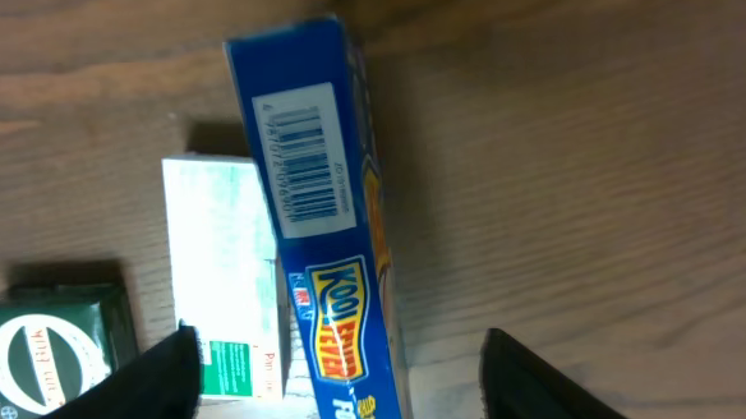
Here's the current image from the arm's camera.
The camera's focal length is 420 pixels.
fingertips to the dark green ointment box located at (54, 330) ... 6.6 in.
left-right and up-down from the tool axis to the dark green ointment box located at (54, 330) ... Left 5.3 in, then down 2.4 in.
